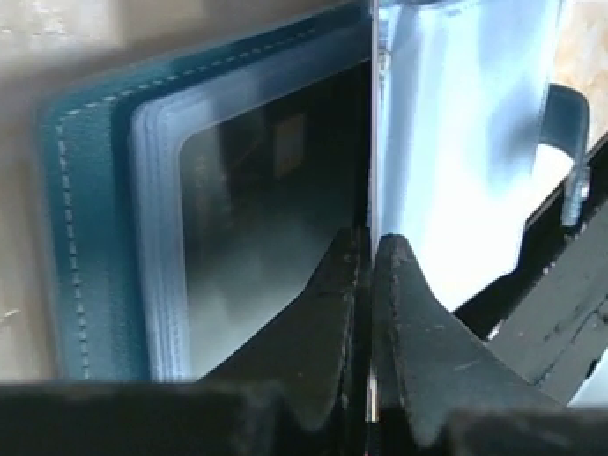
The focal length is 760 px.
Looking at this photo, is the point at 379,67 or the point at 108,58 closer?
the point at 108,58

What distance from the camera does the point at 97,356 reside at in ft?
0.460

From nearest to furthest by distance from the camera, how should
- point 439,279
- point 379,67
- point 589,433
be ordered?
point 589,433, point 379,67, point 439,279

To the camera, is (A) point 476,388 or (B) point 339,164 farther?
(B) point 339,164

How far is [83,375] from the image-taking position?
0.460 feet

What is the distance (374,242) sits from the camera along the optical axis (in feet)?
0.483

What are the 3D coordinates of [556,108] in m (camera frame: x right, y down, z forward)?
(0.075, -0.035, 0.217)

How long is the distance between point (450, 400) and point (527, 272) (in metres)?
0.235

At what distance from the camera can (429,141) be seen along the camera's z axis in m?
0.179

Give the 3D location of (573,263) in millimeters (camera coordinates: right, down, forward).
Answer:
(116, 15, 320)

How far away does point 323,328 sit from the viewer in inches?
3.74

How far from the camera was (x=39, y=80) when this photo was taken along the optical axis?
0.372 ft

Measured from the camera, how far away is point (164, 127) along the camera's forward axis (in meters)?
0.125

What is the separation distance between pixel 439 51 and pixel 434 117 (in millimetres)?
16

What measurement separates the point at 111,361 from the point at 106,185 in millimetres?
35

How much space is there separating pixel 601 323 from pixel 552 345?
0.051 metres

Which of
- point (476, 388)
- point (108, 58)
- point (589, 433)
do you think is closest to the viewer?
point (589, 433)

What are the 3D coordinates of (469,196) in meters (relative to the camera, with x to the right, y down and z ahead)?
(0.045, -0.009, 0.203)

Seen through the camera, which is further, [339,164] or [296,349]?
[339,164]

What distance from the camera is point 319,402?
72 millimetres

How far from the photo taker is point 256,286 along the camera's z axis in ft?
0.524

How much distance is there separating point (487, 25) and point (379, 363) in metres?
0.116
